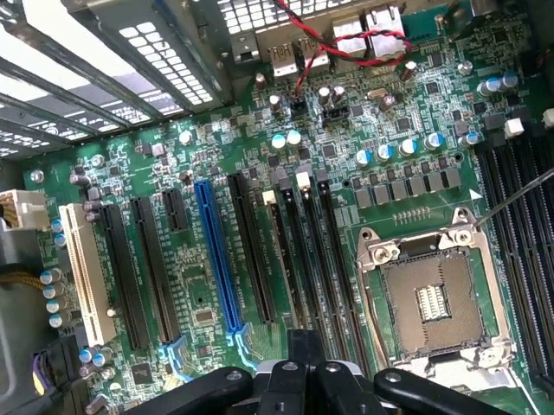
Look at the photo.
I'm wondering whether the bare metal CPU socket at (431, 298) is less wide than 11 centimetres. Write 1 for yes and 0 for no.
1
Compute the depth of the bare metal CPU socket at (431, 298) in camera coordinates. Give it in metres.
I'd say 0.199 metres.
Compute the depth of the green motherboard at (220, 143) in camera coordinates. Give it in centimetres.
Somewhere near 21.0 centimetres.
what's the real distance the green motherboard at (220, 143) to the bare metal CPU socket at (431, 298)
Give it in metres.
Roughly 0.157 metres.
